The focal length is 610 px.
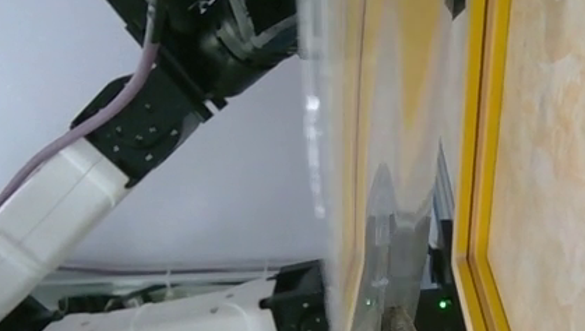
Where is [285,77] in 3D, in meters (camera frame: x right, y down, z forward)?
(-0.004, -0.097, 0.706)

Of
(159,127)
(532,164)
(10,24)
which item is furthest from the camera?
(10,24)

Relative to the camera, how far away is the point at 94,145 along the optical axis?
1.449ft

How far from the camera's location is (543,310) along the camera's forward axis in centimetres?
26.2

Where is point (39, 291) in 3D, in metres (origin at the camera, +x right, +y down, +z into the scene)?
(-0.355, 0.182, 0.917)

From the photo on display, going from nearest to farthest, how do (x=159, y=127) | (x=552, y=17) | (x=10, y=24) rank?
(x=552, y=17) → (x=159, y=127) → (x=10, y=24)

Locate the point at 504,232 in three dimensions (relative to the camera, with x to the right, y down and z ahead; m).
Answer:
(0.123, 0.038, 0.335)

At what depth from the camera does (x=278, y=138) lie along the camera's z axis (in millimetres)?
753

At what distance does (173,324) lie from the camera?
0.480m

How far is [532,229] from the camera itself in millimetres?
278

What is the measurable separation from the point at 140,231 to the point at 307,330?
451mm

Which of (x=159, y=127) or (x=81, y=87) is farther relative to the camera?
(x=81, y=87)

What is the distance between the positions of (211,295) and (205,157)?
29.8 cm

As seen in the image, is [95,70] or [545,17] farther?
[95,70]

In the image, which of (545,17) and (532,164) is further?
(532,164)

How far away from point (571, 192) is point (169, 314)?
1.169 feet

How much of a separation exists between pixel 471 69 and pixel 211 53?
0.571 feet

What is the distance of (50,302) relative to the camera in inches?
36.40

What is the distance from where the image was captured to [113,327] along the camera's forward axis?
0.497 metres

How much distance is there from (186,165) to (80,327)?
1.009 ft

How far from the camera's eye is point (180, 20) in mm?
421

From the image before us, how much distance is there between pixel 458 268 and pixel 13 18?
0.538 metres

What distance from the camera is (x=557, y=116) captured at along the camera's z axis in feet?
0.786
